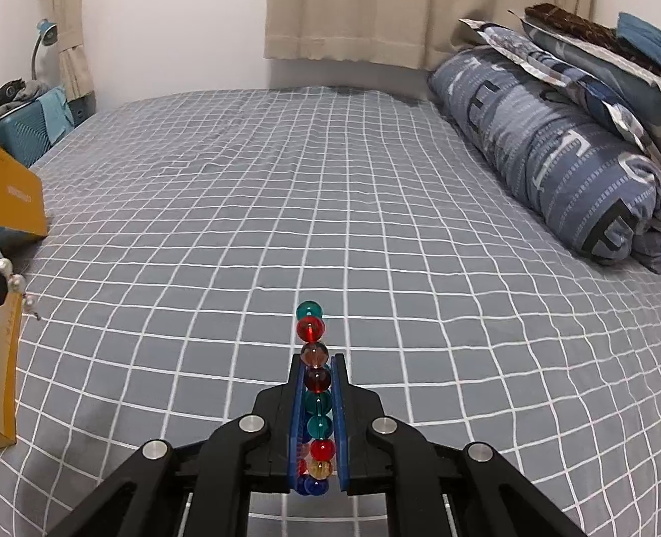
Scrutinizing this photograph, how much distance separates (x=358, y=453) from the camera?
0.224ft

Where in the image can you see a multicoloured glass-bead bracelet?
(315, 394)

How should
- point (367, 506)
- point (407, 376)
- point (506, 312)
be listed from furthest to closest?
1. point (506, 312)
2. point (407, 376)
3. point (367, 506)

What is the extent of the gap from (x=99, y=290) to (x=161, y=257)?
0.308ft

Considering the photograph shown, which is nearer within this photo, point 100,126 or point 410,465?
point 410,465

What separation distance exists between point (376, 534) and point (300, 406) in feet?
0.522

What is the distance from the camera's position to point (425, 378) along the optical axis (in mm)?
254

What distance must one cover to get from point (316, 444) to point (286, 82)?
1200 millimetres

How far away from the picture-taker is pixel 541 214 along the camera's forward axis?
20.89 inches

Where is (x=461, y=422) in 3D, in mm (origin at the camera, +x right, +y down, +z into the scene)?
(111, 127, 222)

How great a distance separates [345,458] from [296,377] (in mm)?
37

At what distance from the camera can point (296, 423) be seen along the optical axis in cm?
7.8

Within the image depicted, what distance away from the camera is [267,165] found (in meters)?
0.608

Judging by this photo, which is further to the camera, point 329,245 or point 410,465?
point 329,245

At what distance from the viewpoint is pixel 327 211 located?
47.4 cm

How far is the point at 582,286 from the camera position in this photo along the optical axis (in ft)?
1.137

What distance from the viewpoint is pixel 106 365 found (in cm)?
22.9

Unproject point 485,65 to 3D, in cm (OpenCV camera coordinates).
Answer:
(44.6, -59.1, 66.9)
